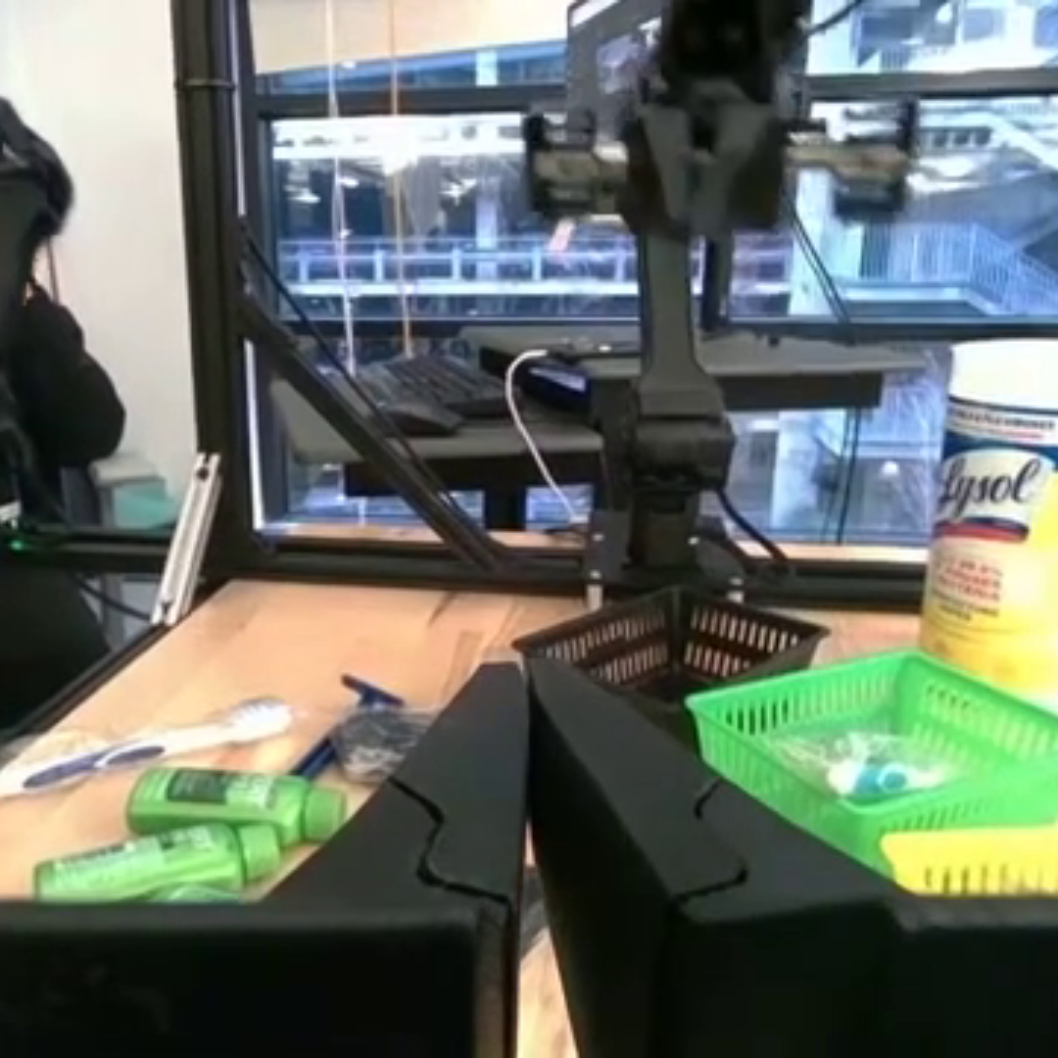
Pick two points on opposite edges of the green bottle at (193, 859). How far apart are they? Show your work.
Actual size ≈ 9.9 cm
Edge pixels: (37, 875), (280, 851)
Size in pixels = √((280 - 37)² + (875 - 851)²) = 244 px
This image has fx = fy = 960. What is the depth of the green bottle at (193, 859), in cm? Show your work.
Depth = focal length × actual size / size in pixels = 960 × 9.9 / 244 = 39.0 cm
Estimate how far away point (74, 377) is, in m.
1.621
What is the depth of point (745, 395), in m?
1.256
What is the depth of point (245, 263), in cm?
78.7
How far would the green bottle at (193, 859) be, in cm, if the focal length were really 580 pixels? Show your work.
Depth = focal length × actual size / size in pixels = 580 × 9.9 / 244 = 23.5 cm
